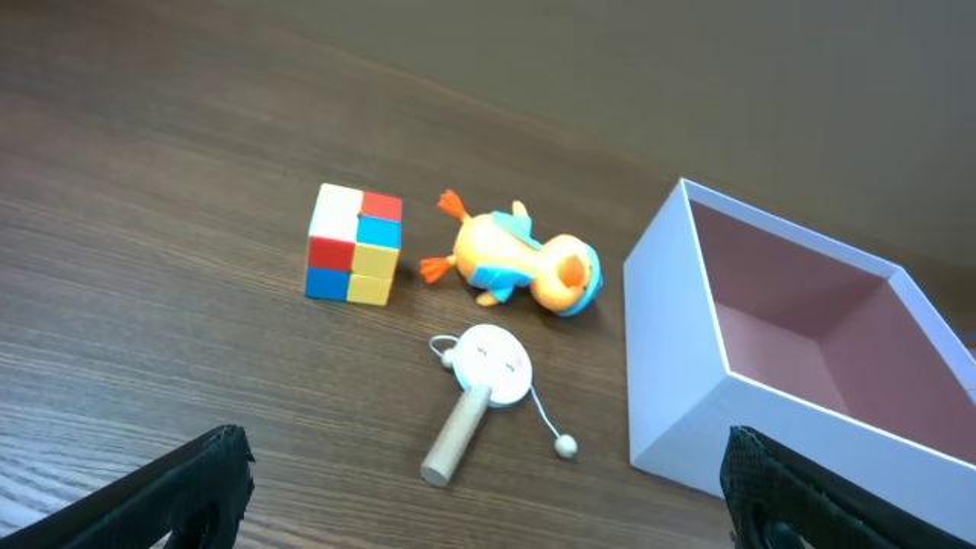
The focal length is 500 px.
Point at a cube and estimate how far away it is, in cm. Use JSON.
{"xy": [354, 227], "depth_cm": 27.7}
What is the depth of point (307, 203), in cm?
35.7
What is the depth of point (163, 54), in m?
0.442
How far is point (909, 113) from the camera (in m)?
0.557
